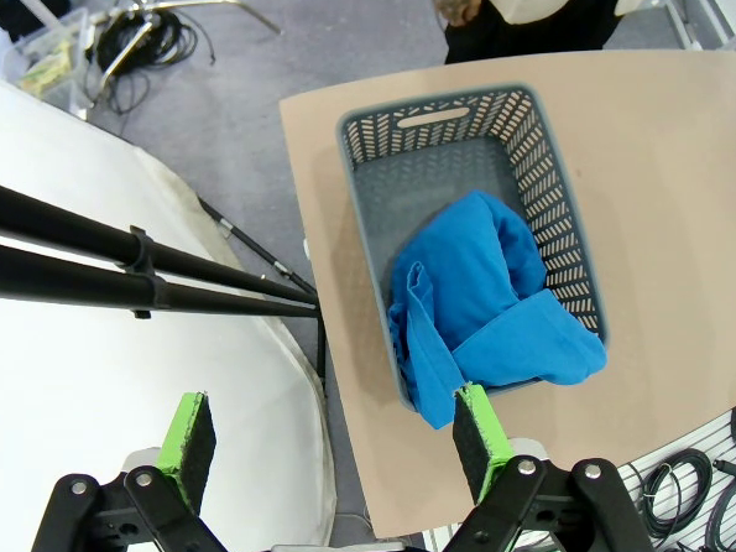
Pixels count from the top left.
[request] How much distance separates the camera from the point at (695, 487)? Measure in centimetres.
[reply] around 64.1cm
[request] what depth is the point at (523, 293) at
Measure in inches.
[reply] around 19.1in
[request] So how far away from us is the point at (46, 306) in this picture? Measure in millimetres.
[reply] around 510mm
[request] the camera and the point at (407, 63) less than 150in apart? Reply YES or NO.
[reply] YES
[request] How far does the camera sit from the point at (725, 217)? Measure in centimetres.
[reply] around 54.7cm
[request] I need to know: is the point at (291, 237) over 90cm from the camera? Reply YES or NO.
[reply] YES
